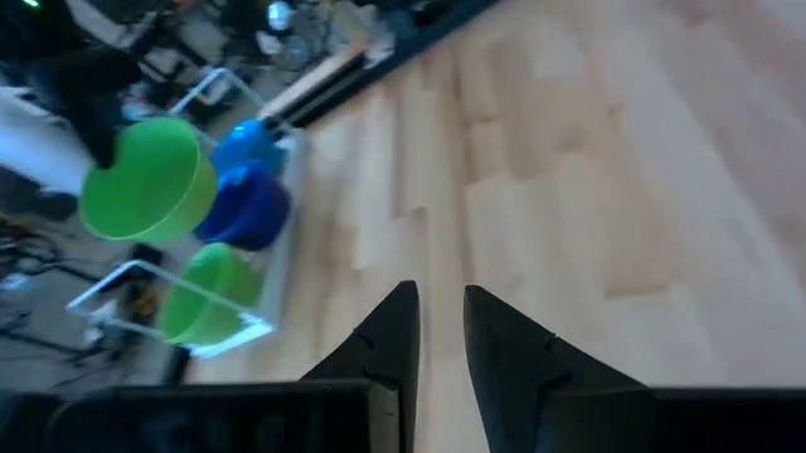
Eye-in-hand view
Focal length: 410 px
To fit around the bright green mini bowl located at (146,199), the fingers should spread 11.6cm.
From where the picture was taken, the blue bowl located at (247,215) is about 47.3cm away.
